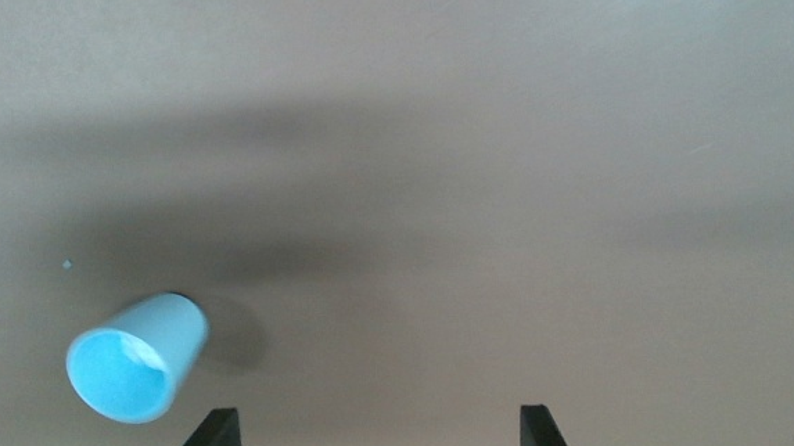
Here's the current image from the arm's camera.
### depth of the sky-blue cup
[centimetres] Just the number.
41.5

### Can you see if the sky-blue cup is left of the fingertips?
yes

